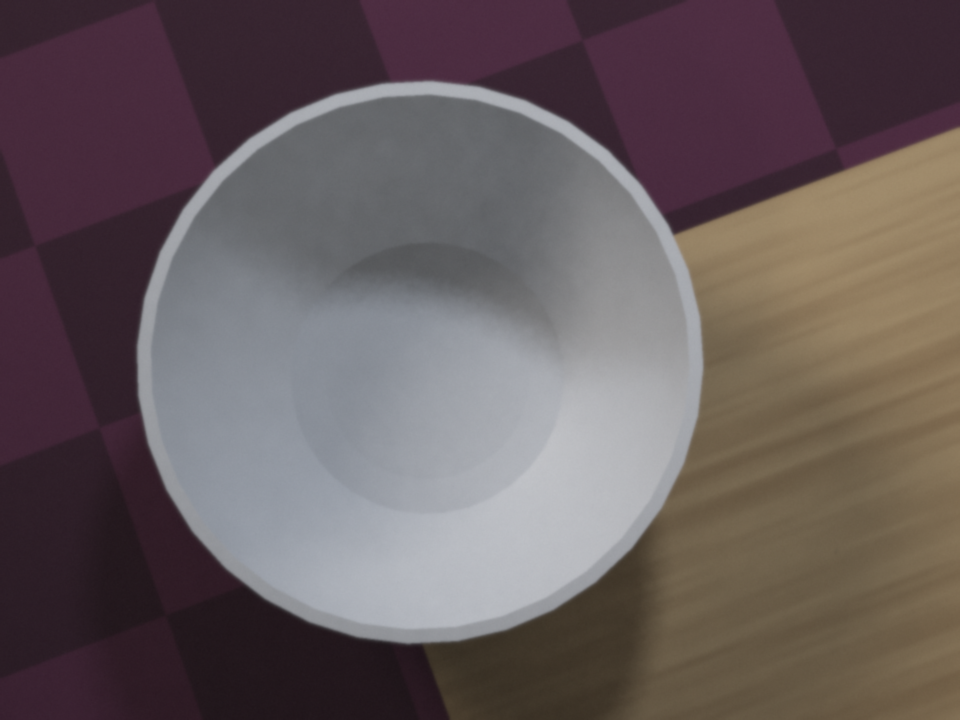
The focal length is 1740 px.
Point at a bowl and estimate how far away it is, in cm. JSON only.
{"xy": [420, 362], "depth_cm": 41.9}
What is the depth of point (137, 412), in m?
0.423
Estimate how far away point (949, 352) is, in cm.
42.1
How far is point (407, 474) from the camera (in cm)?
41.5
